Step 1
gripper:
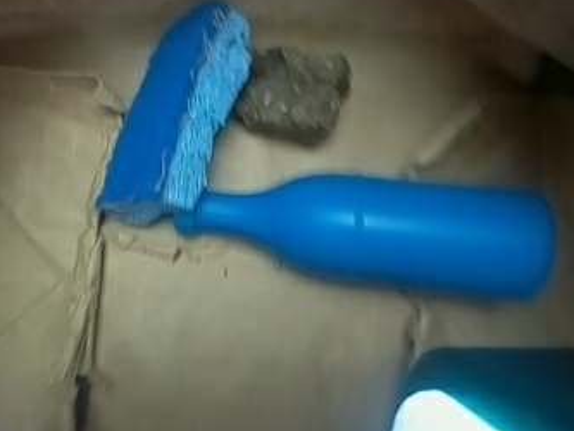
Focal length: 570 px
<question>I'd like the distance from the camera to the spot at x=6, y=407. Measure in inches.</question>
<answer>7.1 in</answer>
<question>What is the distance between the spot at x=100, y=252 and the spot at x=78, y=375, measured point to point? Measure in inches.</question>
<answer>1.7 in</answer>
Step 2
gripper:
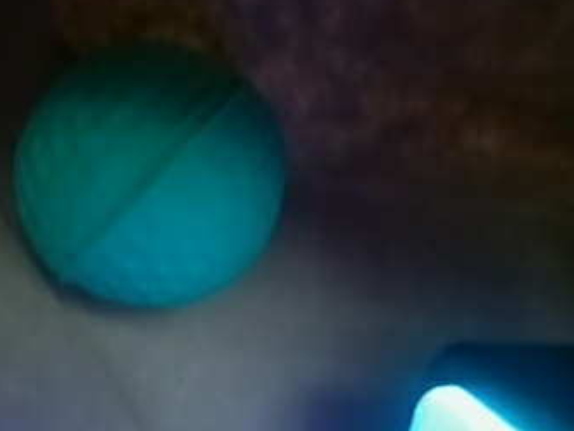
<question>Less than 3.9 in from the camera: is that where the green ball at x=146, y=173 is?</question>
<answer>Yes</answer>
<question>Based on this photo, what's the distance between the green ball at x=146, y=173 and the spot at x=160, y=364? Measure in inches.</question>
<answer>1.3 in</answer>
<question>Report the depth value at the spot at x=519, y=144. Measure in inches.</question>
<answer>4.4 in</answer>
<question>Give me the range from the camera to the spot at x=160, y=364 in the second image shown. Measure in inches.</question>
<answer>3.6 in</answer>
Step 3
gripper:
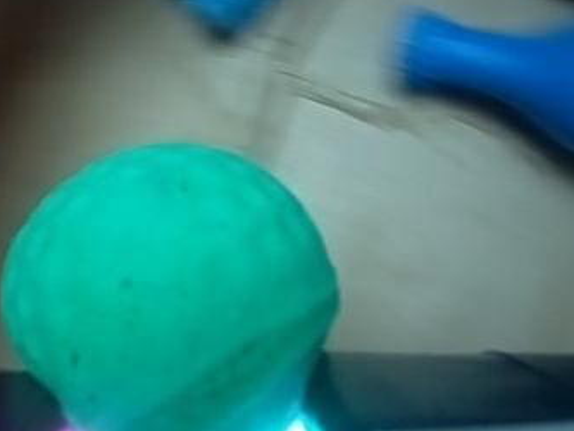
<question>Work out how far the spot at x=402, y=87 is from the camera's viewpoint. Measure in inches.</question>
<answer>5.8 in</answer>
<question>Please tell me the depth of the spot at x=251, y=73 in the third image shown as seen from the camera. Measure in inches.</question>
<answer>5.9 in</answer>
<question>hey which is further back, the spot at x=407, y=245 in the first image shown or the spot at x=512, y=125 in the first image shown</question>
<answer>The spot at x=512, y=125 in the first image shown</answer>
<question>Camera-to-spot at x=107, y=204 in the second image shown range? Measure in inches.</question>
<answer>2.9 in</answer>
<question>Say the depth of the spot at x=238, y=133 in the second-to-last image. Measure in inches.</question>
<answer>3.2 in</answer>
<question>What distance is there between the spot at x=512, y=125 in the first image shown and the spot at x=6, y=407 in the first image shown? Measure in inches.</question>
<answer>8.0 in</answer>
